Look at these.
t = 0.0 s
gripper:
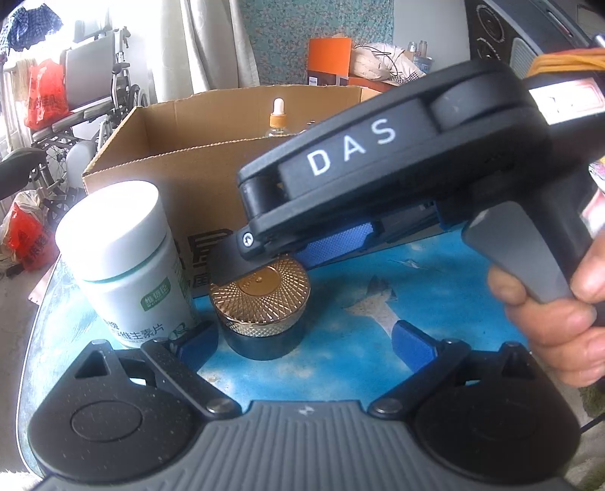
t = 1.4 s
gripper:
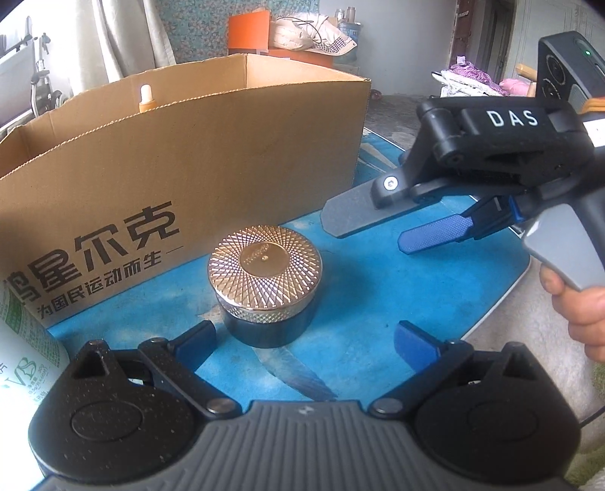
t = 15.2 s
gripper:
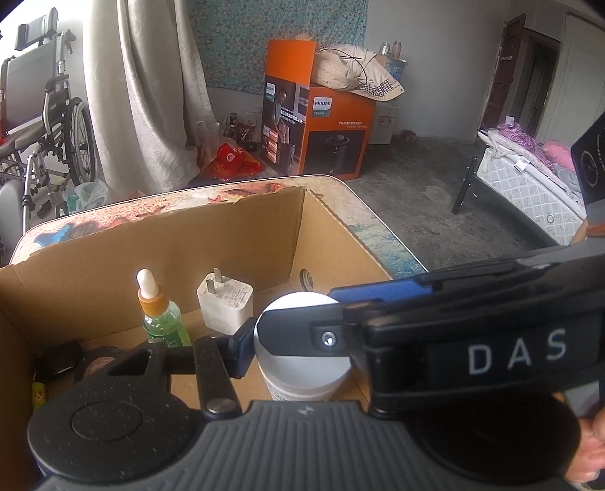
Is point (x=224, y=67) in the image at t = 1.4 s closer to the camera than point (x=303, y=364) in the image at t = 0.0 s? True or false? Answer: false
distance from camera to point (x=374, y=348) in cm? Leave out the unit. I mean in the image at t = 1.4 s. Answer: 15.9
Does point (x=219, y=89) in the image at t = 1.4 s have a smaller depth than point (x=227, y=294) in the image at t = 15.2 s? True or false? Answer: false
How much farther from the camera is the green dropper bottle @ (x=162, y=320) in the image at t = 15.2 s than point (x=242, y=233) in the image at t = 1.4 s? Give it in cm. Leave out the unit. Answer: 3.7
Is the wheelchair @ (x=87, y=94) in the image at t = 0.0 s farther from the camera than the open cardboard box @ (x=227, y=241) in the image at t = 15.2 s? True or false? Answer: true
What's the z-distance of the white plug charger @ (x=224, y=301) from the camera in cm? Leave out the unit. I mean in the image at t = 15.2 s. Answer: 22.1
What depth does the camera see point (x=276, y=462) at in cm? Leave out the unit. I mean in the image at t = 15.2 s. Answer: 4.2
